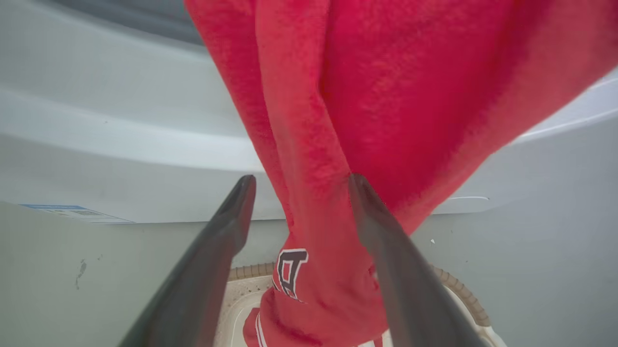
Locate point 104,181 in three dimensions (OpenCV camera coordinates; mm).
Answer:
(-177, 12, 203)

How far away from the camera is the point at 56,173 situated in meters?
0.186

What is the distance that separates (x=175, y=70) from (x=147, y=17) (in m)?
0.029

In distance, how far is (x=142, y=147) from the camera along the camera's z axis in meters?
0.154

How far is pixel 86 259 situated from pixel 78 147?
0.327 metres

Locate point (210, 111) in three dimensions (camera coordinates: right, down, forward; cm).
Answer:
(-6.0, -3.5, 14.8)

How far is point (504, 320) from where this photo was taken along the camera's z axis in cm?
34.6

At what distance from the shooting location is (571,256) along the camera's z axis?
390 mm

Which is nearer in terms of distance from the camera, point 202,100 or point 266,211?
point 202,100

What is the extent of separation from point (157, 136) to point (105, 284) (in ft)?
1.105

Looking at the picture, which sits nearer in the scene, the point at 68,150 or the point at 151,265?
the point at 68,150

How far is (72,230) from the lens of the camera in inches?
14.54

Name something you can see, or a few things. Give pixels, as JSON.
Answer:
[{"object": "red clothes", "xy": [338, 121]}]

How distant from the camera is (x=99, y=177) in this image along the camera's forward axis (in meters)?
0.194

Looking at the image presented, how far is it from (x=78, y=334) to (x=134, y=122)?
0.375 m

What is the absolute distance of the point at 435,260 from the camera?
37.9 cm

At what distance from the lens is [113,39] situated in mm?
103

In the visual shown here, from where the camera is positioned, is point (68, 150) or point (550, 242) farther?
point (550, 242)
